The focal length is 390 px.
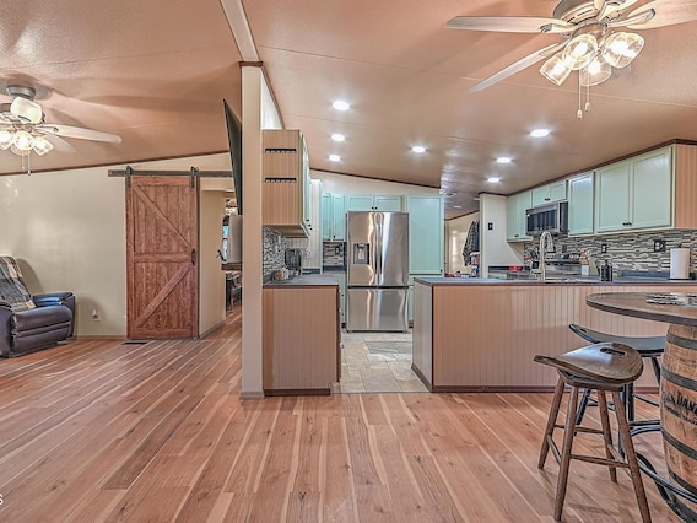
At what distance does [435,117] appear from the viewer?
368 cm

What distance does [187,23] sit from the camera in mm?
2360

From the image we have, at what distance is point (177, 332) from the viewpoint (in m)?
5.16

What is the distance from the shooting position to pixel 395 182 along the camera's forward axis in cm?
658

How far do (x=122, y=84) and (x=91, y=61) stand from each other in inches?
14.9

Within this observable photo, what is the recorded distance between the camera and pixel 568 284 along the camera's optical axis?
3.24m

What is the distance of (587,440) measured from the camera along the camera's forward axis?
240cm

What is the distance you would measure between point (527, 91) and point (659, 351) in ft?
6.57

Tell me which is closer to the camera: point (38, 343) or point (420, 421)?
point (420, 421)

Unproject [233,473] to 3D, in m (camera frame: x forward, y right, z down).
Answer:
(1.96, -0.59, 1.08)

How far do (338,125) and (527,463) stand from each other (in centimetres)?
347

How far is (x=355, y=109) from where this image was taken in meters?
3.72

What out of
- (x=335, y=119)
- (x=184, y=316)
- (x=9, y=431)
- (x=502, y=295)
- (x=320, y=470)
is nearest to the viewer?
(x=320, y=470)

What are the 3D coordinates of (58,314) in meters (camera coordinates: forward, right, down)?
(4.56, -3.54, 0.65)

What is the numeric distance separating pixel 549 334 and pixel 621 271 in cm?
204

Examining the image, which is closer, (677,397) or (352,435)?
(677,397)

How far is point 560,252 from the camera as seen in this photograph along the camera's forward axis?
5.67 m

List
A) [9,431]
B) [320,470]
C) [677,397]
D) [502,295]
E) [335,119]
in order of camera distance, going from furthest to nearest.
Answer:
[335,119]
[502,295]
[9,431]
[320,470]
[677,397]

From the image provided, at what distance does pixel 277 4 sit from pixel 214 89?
4.40 ft

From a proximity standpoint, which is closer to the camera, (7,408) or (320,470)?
(320,470)

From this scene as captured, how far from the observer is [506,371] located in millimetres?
3238

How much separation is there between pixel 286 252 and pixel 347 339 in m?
1.50

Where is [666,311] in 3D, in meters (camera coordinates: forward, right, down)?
(1.45, 1.15, 0.18)
